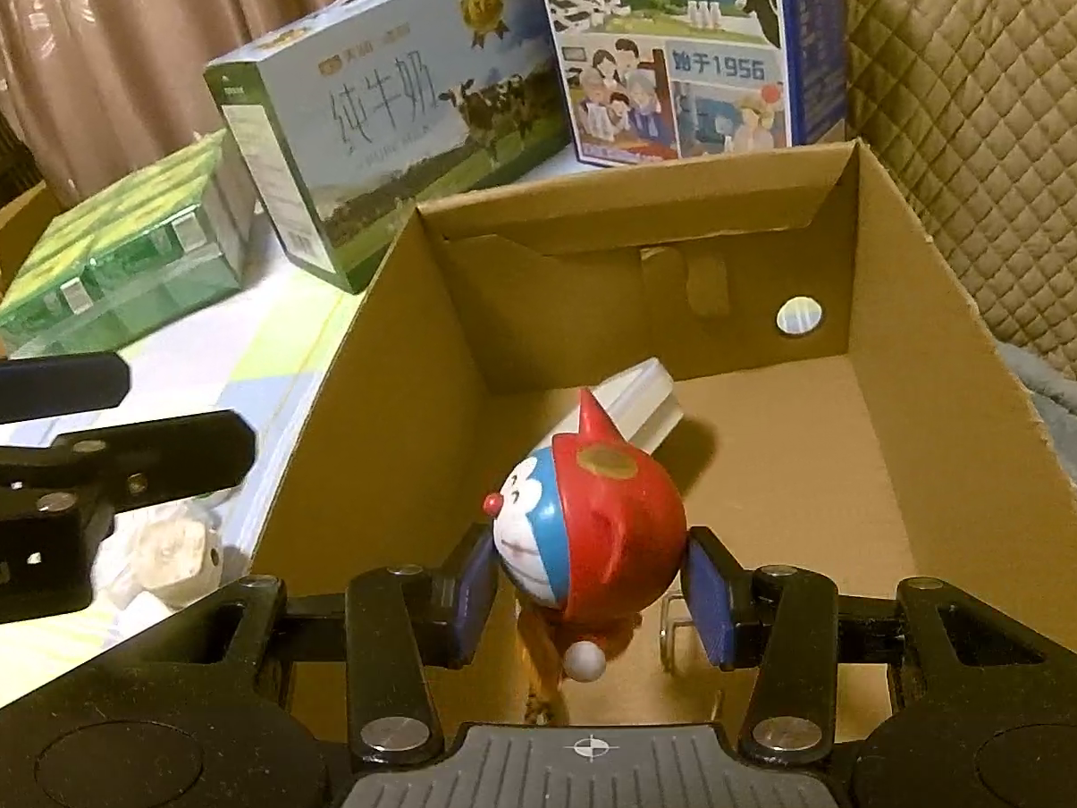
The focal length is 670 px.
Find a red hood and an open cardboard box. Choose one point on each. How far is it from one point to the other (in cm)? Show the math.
Red hood: pixel (593, 536), depth ≈ 12.2 cm
Open cardboard box: pixel (986, 389), depth ≈ 17.7 cm
Offset in the image plane ≈ 12.2 cm
Depth offset = 17.7 - 12.2 = 5.5 cm
Distance = √(offset in the image plane² + depth offset²) = √(12.2² + 5.5²) = 13.4 cm
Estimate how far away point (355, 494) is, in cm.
22.4
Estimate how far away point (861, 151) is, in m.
0.271
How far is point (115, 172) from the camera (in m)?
1.433
